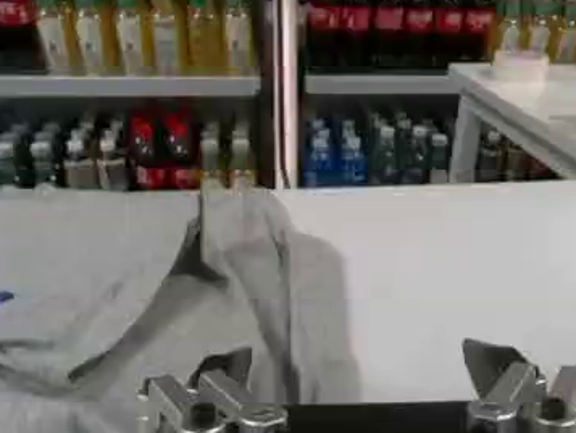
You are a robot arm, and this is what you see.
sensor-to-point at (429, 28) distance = 117.1 centimetres
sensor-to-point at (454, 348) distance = 30.0 centimetres
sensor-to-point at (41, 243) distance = 40.7 centimetres
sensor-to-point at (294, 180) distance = 117.4 centimetres
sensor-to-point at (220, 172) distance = 126.3 centimetres
